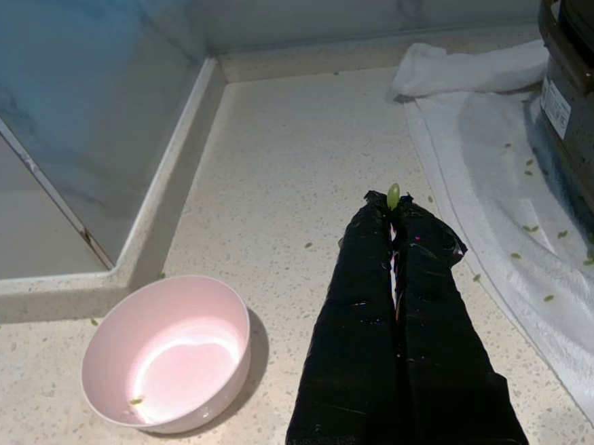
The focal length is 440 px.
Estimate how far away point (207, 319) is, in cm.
36.0
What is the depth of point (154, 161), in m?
0.437
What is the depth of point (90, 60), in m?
0.349
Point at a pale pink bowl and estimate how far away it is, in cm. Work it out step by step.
Position in the image: (168, 355)
Opposite edges: (165, 279), (165, 433)
Size in the image = 433 - 279 = 154 px
Real size ≈ 11.8 cm
Distance = focal length × real size / size in the image = 440 × 11.8 / 154 = 33.7 cm
